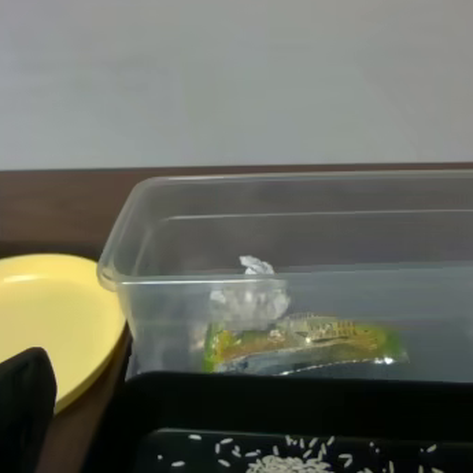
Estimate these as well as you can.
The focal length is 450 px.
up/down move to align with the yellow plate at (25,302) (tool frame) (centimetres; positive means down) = 14.1
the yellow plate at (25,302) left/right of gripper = left
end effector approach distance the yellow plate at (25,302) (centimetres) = 23.5
